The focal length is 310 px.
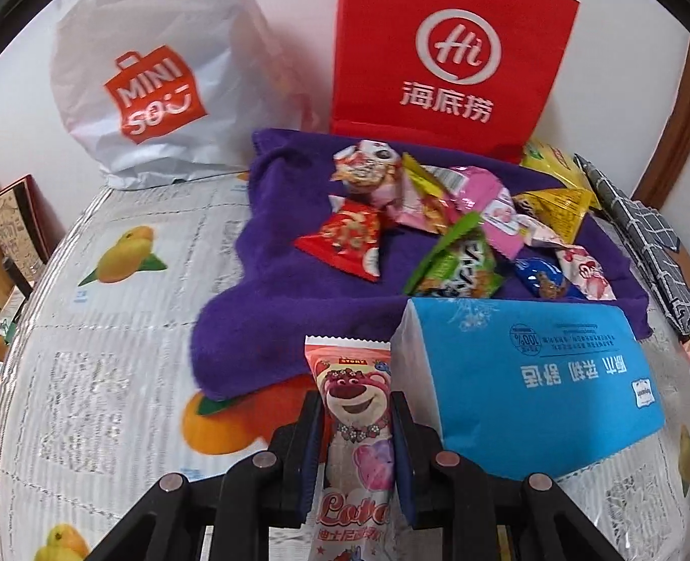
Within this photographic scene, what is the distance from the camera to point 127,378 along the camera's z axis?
14.5cm

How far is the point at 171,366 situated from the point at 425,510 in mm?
155

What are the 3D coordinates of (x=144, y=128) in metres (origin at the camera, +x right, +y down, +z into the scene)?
(-0.188, -0.151, 0.223)

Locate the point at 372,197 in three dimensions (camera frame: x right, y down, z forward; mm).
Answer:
(20, -61, 220)

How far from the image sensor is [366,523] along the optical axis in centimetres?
7.0

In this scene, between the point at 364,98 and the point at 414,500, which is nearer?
the point at 414,500

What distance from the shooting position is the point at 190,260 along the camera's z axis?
0.209 m

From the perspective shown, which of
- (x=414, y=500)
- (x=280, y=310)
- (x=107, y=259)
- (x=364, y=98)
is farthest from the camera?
(x=364, y=98)

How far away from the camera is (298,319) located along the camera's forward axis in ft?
0.464

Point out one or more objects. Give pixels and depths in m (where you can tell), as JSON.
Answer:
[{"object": "white plastic bag", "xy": [157, 77]}, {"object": "fruit-printed tablecloth", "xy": [91, 355], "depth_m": 0.150}, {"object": "blue tissue pack", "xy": [530, 375], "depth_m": 0.102}, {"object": "red paper bag", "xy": [454, 61]}, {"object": "purple towel", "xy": [253, 315], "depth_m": 0.139}]

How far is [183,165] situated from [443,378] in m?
0.310

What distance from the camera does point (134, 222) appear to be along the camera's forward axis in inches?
9.45

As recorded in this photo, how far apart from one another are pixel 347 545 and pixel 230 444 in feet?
0.284

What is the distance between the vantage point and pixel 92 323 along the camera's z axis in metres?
0.166

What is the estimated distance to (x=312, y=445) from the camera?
8.3 centimetres

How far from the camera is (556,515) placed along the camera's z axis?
4.3 centimetres

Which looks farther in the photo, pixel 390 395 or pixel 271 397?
pixel 271 397

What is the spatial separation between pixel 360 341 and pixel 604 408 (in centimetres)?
12.0
